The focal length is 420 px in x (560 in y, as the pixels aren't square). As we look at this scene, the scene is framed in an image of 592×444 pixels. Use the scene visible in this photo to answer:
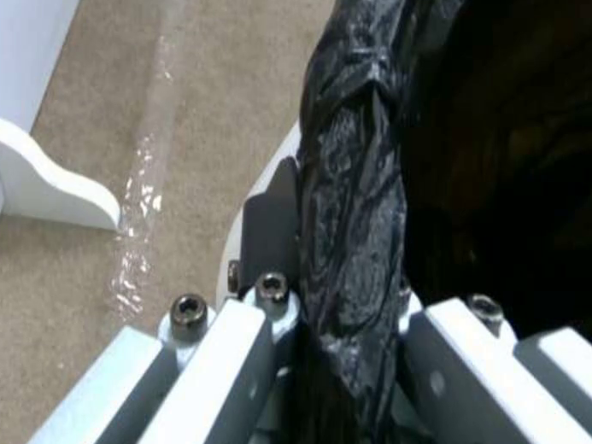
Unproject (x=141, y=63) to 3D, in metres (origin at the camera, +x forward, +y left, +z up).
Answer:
(0.687, 0.264, 0.203)

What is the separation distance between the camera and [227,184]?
63.1 centimetres

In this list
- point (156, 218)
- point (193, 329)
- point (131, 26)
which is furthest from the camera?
point (131, 26)

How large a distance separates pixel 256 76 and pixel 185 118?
16.3cm

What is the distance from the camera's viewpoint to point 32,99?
53.0cm

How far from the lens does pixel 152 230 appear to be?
21.88 inches

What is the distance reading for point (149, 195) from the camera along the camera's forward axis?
58.1 cm

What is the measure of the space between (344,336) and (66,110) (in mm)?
639

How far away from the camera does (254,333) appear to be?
83 mm

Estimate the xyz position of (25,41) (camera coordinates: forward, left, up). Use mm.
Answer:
(483, 335, 167)

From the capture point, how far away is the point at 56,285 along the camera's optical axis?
484 mm

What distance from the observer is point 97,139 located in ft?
1.945

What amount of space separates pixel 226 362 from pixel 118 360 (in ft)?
0.067

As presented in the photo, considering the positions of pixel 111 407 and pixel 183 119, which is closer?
pixel 111 407

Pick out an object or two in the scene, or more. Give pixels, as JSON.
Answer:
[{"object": "crumpled black bag", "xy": [357, 223]}]

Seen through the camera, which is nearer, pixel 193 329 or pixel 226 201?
pixel 193 329

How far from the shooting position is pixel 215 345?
81 mm

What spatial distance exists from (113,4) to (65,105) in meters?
0.212
